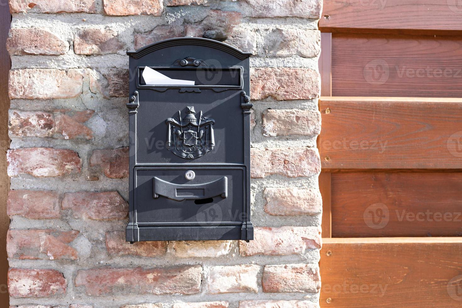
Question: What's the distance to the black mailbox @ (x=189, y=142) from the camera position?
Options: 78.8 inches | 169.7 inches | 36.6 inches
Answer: 36.6 inches

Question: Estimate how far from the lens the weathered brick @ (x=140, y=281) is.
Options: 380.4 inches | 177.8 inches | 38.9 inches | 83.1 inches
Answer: 38.9 inches

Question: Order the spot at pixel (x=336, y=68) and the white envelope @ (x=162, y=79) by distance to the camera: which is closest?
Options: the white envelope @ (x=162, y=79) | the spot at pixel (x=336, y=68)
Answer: the white envelope @ (x=162, y=79)

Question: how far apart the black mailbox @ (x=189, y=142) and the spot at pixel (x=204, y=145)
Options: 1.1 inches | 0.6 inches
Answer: 1.1 inches

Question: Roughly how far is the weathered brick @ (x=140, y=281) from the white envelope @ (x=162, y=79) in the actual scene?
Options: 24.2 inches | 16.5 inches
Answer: 16.5 inches

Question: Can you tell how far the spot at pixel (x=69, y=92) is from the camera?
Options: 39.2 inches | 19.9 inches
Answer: 39.2 inches

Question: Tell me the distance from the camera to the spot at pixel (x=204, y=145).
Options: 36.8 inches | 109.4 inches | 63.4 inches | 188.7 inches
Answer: 36.8 inches

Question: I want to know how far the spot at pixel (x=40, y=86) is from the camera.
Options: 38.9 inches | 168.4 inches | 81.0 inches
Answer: 38.9 inches

